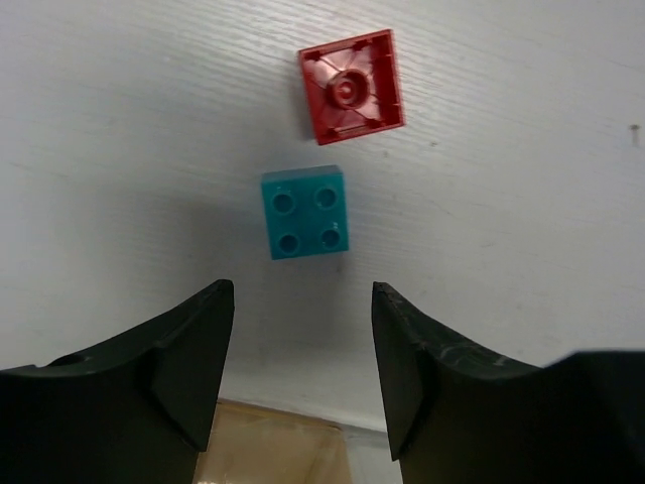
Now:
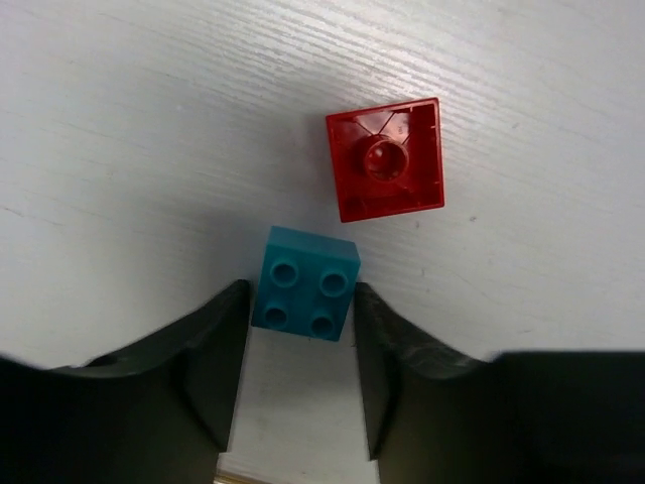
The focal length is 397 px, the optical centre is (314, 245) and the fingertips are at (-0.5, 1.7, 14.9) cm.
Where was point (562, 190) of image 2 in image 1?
[507, 112]
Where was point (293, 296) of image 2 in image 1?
[297, 220]
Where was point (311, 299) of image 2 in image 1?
[313, 217]
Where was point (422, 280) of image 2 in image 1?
[395, 204]
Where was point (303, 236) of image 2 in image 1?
[291, 171]
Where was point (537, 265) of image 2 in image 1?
[493, 183]
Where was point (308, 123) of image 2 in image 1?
[284, 67]
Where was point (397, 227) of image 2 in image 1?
[368, 157]
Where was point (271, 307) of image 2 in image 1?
[282, 235]
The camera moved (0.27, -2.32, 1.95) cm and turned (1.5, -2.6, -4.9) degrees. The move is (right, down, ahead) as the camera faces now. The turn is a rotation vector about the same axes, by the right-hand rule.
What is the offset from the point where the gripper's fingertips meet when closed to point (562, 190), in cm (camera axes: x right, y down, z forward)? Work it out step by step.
Match in image 1: (507, 112)
Lens distortion: small
With the camera's turn undone = (507, 112) rotated by (-1.5, 2.6, 4.9) degrees = (539, 138)
Disparity in y = 138 - 190 = -52 px
Pixels from centre = 138 - 245 = -107 px
Depth = (focal length · move down - pixels from centre · move ahead) / disparity = (397 · (-2.32) - (-107) · 1.95) / (-52) = (-921.04 - (-208.65)) / (-52) = -712.39 / (-52) = 13.7 cm
Right of the camera ≈ 8.7 cm
Down from the camera ≈ -2.0 cm
From the fingertips = (right, down, depth) - fingertips = (8.7, -2.0, 13.7) - (-0.5, 1.7, 14.9) = (9.2, -3.7, -1.2) cm
Is that point where the fingertips would close? no
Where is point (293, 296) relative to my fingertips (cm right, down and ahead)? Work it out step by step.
Match in image 1: (297, 220)
Lens distortion: small
With the camera's turn undone = (297, 220) rotated by (-1.5, 2.6, 4.9) degrees = (317, 230)
Disparity in y = 230 - 296 = -66 px
Pixels from centre = 230 - 245 = -15 px
Depth = (focal length · move down - pixels from centre · move ahead) / disparity = (397 · (-2.32) - (-15) · 1.95) / (-66) = (-921.04 - (-29.25)) / (-66) = -891.79 / (-66) = 13.5 cm
Right of the camera = (x - centre x) · depth / focal length = (293 - 314) · 13.5 / 397 = -0.7 cm
Down from the camera = (y - centre y) · depth / focal length = (296 - 245) · 13.5 / 397 = 1.7 cm
From the fingertips = (right, down, depth) - fingertips = (-0.7, 1.7, 13.5) - (-0.5, 1.7, 14.9) = (-0.2, 0.0, -1.4) cm
Is that point where the fingertips would close? maybe
